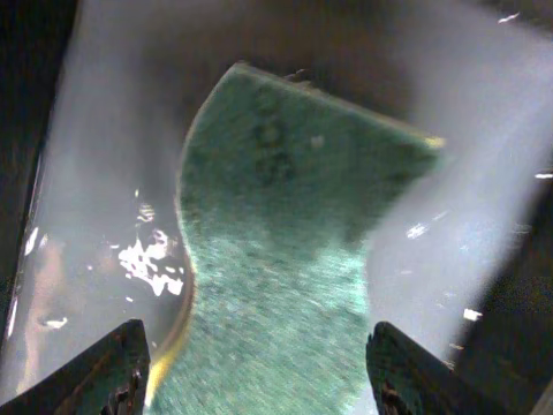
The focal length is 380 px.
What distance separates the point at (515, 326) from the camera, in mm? 140 mm
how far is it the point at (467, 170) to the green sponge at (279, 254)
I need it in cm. 7.6 cm
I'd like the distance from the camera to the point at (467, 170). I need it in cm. 13.8 cm
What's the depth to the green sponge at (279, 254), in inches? 4.6 in
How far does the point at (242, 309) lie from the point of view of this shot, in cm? 12.2 cm
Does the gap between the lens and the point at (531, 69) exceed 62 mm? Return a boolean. True
